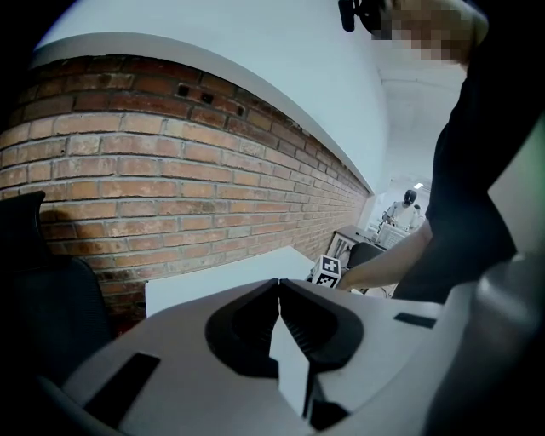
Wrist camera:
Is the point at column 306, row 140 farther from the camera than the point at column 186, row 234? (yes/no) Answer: Yes.
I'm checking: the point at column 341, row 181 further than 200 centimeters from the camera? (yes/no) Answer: No.
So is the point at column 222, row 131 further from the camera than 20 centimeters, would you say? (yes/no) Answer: Yes.
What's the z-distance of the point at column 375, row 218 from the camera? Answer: 337.5 centimeters.
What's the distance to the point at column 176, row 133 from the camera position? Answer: 27.6 centimeters.
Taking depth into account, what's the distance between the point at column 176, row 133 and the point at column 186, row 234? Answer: 32.9 centimeters.
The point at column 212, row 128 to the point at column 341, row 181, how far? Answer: 114.8 centimeters.
